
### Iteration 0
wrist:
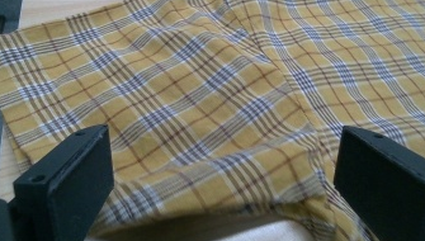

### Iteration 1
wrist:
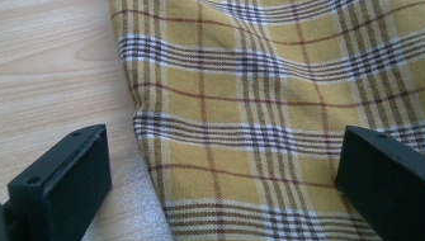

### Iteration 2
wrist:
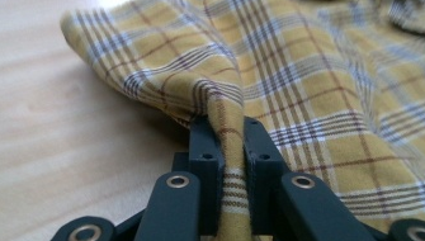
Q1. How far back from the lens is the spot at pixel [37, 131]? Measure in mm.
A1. 131 mm

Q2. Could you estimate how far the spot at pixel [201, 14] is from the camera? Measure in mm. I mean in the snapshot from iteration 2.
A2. 174 mm

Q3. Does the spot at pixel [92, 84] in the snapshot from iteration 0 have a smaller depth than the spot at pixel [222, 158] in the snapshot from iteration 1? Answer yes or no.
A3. no

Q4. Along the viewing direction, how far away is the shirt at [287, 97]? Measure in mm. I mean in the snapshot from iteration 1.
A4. 110 mm

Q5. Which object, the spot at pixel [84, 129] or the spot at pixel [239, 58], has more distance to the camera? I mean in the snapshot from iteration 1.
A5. the spot at pixel [239, 58]

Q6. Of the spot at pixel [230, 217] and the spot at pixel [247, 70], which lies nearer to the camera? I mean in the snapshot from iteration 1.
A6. the spot at pixel [230, 217]

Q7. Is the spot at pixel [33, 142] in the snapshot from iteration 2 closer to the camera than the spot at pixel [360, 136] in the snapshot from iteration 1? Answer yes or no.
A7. no

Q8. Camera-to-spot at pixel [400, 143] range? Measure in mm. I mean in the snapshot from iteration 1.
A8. 75 mm

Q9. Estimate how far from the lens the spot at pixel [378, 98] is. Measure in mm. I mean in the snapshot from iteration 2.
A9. 155 mm

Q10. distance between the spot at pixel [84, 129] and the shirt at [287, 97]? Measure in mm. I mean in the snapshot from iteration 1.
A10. 75 mm

